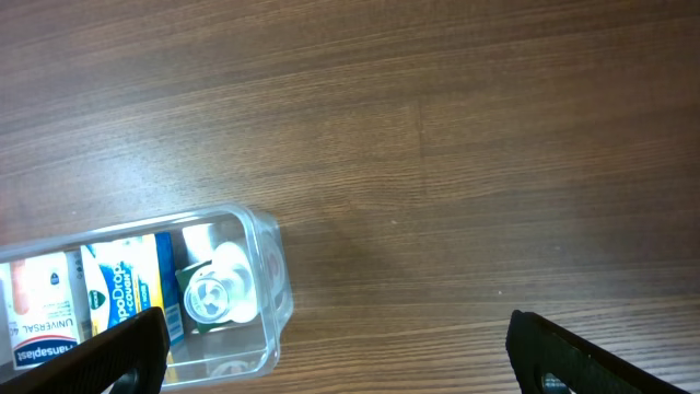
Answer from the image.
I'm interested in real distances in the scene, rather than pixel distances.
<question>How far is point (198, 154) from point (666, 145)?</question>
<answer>45.2 centimetres.</answer>
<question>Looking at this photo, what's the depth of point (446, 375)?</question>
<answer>34.1 centimetres.</answer>
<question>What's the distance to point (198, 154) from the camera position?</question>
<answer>37.1 centimetres.</answer>
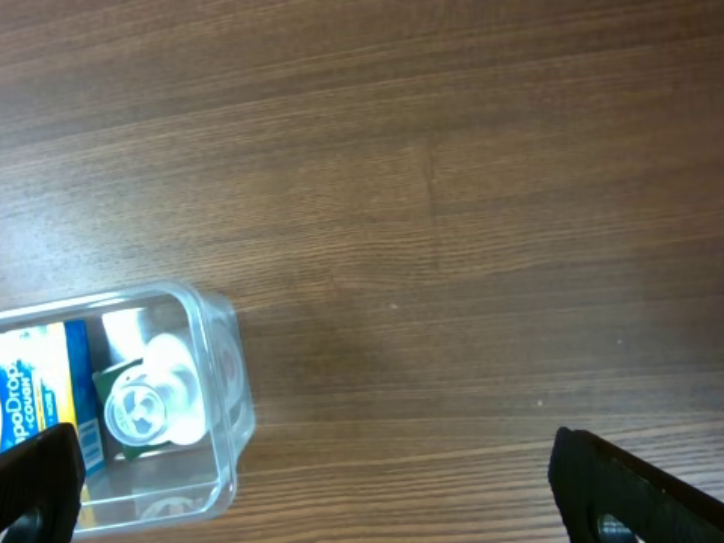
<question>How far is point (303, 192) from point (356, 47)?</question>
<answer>11.2 centimetres.</answer>
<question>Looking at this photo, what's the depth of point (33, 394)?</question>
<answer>32.6 centimetres.</answer>
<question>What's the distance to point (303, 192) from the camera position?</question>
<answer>35.4 centimetres.</answer>
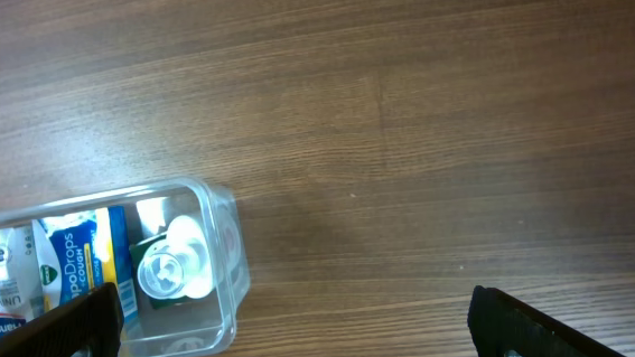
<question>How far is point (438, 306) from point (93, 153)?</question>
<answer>37.7 centimetres.</answer>
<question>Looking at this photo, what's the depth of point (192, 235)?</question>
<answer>31.6 centimetres.</answer>
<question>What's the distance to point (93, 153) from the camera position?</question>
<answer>36.8 centimetres.</answer>
